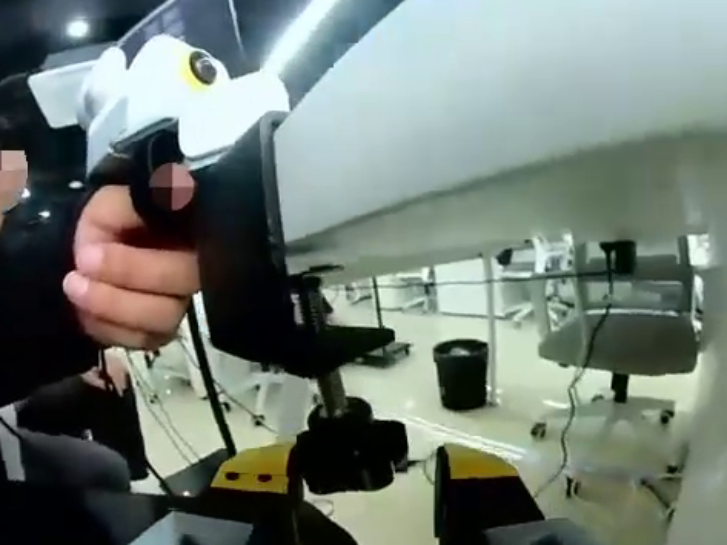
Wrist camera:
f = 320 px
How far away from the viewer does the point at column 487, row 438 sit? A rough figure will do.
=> Approximately 1023 millimeters.
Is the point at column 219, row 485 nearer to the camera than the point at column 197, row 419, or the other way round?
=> Closer: the point at column 219, row 485
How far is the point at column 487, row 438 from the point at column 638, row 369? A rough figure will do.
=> Looks like 636 millimeters.
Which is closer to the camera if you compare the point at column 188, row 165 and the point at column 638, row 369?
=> The nearer one is the point at column 188, row 165.
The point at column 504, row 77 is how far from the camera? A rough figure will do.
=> I'd estimate 21 millimeters.
